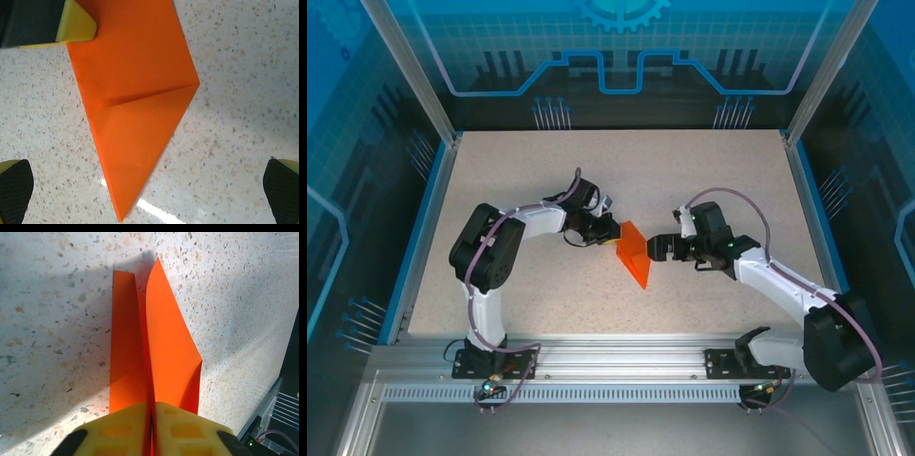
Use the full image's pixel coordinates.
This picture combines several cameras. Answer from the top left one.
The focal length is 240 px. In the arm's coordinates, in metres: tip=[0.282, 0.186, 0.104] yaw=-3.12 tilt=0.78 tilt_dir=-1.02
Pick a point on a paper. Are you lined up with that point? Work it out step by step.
Paper: at (136, 86)
Going straight down, the gripper lands at: (205, 151)
Gap right in the image: about -0.052 m
Gap up in the image: about 0.052 m
Image right, in the arm's axes = (cos(yaw), sin(yaw)) = (cos(-3.12), sin(-3.12)) = (-1.000, -0.022)
Image up, in the arm's axes = (-sin(yaw), cos(yaw)) = (0.022, -1.000)
Move = gap right * image right + gap up * image up = -0.052 * (-1.000, -0.022) + 0.052 * (0.022, -1.000) = (0.053, -0.051) m
Target = tip + move = (0.282, 0.186) + (0.053, -0.051) = (0.335, 0.135) m
Length of the move = sqrt(0.053^2 + (-0.051)^2) = 0.074 m
Lined up (within 0.02 m)? 0.074 >= 0.02, so no
